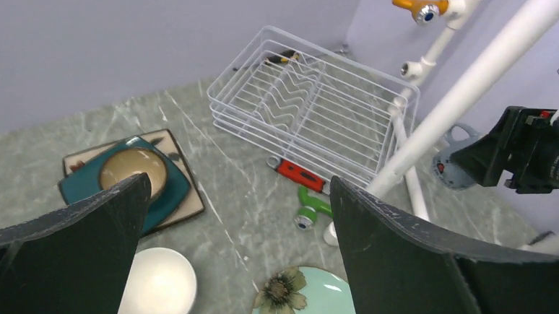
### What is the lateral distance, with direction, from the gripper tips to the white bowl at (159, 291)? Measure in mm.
left 136 millimeters

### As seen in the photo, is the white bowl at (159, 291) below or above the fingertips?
below

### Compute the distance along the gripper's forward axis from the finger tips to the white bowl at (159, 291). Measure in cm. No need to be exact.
4 centimeters

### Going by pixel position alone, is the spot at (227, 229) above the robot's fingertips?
no

